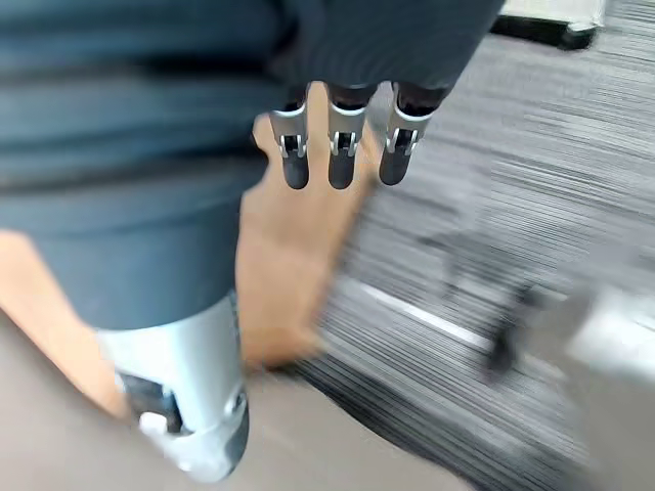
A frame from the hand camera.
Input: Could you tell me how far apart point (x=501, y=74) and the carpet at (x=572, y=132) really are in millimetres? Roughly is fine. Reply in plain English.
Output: Around 183 mm.
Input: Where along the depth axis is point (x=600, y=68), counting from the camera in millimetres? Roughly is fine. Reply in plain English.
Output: Close to 565 mm.
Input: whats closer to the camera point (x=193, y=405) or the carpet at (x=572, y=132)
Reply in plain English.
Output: It's point (x=193, y=405).
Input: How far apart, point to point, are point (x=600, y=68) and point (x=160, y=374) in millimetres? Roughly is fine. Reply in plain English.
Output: Approximately 840 mm.
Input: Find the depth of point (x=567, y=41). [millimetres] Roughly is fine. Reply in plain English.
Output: Depth: 583 mm.
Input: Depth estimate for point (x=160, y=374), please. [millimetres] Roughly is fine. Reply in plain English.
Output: It's 84 mm away.
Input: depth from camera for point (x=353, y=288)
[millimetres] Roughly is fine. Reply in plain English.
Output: Around 701 mm.
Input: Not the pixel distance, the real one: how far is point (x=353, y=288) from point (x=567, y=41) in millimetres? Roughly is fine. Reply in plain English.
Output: 643 mm or so.
